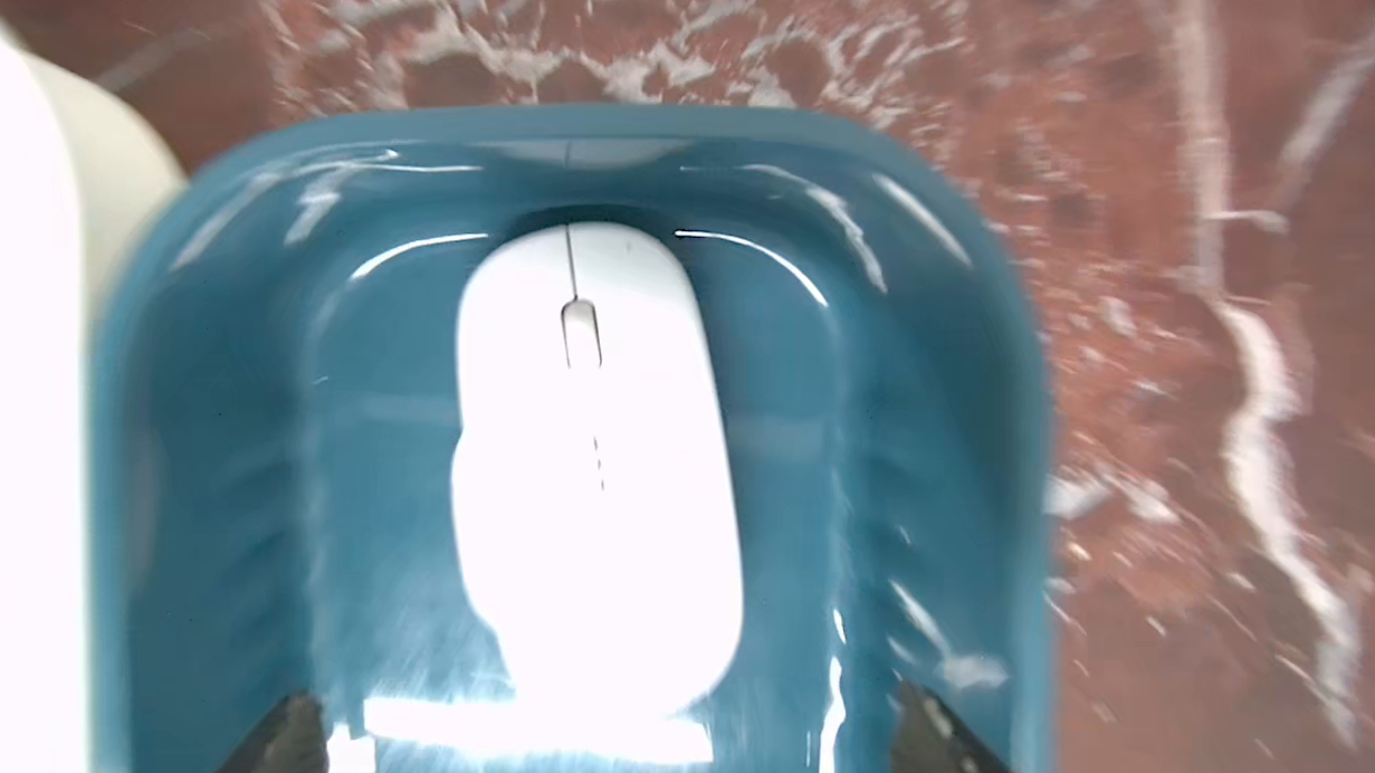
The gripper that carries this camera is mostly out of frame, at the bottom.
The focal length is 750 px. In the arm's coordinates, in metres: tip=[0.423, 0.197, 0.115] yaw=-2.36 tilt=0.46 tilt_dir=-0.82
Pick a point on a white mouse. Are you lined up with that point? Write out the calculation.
White mouse: pixel (589, 466)
Where the gripper would land: (606, 549)
Offset right in the image ~ -0.004 m
Offset up in the image ~ 0.018 m
Image right, in the arm's axes = (cos(yaw), sin(yaw)) = (cos(-2.36), sin(-2.36)) = (-0.710, -0.704)
Image up, in the arm's axes = (-sin(yaw), cos(yaw)) = (0.704, -0.710)
Move = offset right * image right + offset up * image up = -0.004 * (-0.710, -0.704) + 0.018 * (0.704, -0.710) = (0.016, -0.010) m
New position = tip + move = (0.423, 0.197) + (0.016, -0.010) = (0.439, 0.187) m
Distance to move = sqrt(0.016**2 + (-0.010)**2) = 0.019 m
Lined up (within 0.02 m)? 0.019 < 0.02, so yes
